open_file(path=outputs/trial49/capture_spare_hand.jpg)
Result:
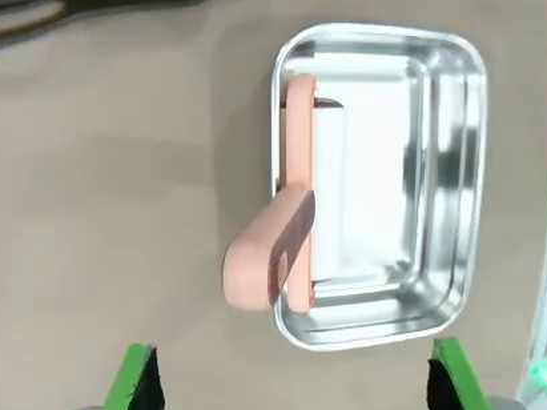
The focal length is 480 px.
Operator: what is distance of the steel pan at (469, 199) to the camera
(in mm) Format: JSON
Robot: {"result_mm": 285}
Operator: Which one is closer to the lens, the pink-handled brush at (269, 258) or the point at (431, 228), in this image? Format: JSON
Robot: {"result": "pink-handled brush at (269, 258)"}
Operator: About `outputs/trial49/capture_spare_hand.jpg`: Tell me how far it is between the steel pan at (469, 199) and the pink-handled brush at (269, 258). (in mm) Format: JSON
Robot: {"result_mm": 182}
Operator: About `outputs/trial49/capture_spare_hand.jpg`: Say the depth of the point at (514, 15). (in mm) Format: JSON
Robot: {"result_mm": 313}
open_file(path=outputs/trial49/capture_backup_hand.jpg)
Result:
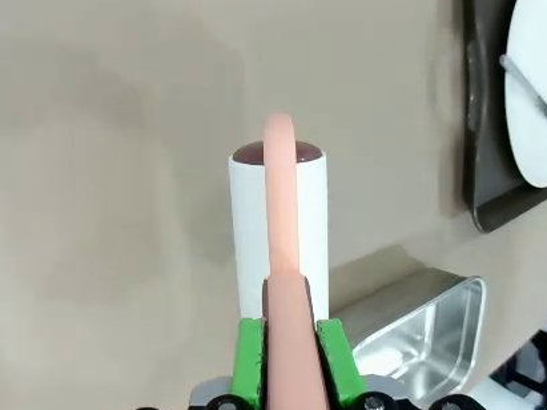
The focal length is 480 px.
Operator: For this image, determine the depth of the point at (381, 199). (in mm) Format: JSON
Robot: {"result_mm": 384}
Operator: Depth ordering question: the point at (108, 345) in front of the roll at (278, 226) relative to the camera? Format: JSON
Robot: {"result": false}
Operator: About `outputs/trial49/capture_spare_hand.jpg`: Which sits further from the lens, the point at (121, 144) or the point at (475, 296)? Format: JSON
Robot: {"result": "point at (475, 296)"}
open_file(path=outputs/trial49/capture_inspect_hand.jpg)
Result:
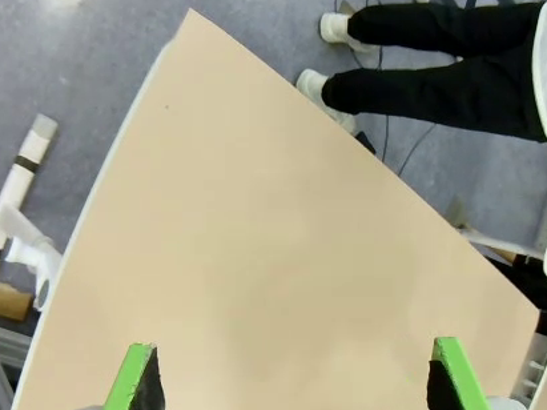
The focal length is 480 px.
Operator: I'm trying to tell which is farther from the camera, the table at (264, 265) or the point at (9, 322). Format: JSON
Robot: {"result": "point at (9, 322)"}
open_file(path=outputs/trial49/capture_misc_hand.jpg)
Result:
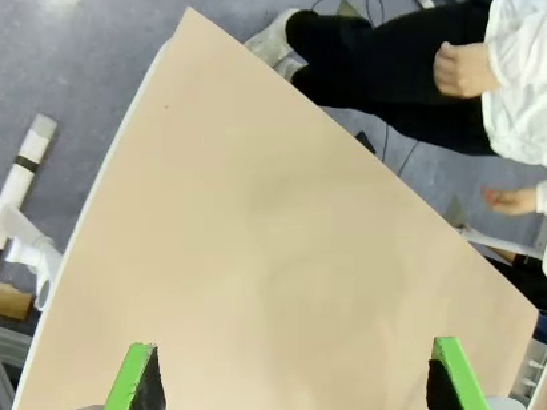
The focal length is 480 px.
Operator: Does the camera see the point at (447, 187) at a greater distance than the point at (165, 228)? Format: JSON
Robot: {"result": true}
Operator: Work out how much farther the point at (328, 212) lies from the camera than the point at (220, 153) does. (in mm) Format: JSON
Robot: {"result_mm": 103}
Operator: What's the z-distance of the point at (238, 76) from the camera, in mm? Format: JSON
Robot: {"result_mm": 438}
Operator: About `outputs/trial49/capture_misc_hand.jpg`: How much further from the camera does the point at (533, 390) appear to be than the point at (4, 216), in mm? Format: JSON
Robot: {"result_mm": 677}
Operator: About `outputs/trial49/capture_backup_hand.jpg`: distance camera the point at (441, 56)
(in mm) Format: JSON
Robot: {"result_mm": 391}
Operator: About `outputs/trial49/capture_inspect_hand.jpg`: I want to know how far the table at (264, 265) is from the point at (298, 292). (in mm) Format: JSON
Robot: {"result_mm": 64}
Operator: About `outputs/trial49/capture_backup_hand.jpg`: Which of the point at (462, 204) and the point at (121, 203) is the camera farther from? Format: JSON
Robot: {"result": "point at (462, 204)"}
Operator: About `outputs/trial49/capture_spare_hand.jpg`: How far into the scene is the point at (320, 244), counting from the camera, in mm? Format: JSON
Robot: {"result_mm": 274}
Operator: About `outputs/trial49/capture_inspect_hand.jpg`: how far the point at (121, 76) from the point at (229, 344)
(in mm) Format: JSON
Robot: {"result_mm": 929}
